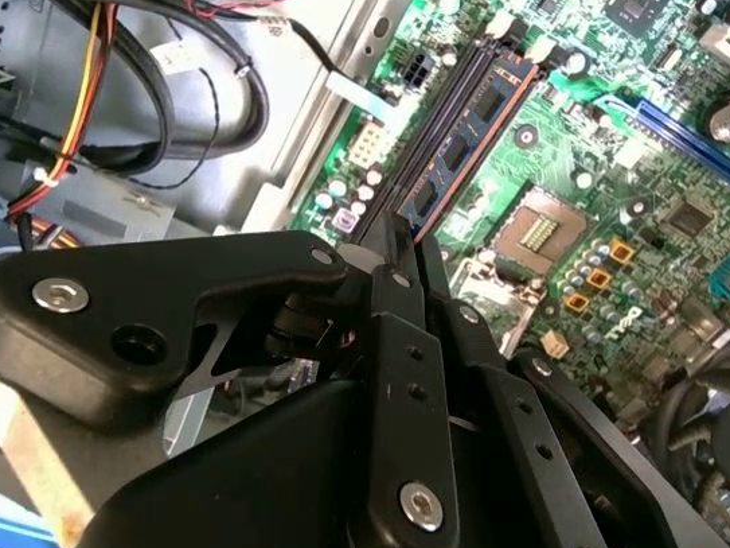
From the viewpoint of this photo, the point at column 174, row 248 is 8.9 centimeters away.
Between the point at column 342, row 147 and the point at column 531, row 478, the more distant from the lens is the point at column 342, row 147.
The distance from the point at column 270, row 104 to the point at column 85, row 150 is 8.9 centimeters.
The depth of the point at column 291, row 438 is 7.3 centimeters.
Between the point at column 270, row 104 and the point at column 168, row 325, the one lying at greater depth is the point at column 270, row 104.
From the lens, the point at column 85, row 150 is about 24.8 centimeters away.
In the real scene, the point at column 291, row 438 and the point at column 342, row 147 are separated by 20.6 centimeters, point to point.
